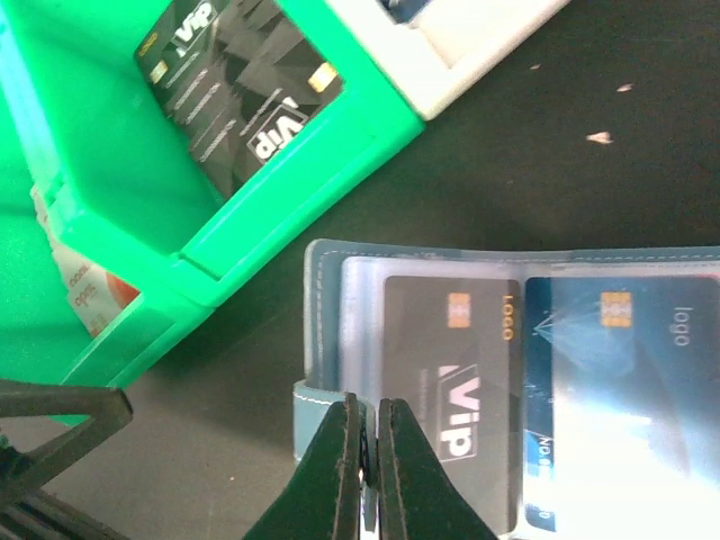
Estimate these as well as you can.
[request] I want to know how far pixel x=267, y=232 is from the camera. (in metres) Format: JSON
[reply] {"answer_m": 0.172}
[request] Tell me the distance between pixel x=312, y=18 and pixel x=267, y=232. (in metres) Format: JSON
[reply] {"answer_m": 0.076}
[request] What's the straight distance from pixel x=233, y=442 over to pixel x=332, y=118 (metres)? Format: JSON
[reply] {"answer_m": 0.167}
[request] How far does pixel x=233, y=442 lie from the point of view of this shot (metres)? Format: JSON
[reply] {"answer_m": 0.224}
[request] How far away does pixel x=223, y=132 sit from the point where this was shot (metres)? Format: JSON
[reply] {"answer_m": 0.215}
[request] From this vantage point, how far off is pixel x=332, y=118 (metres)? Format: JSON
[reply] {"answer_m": 0.149}
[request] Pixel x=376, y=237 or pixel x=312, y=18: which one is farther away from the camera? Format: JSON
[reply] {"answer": "pixel x=376, y=237"}
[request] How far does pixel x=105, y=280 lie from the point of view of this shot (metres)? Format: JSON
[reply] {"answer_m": 0.249}
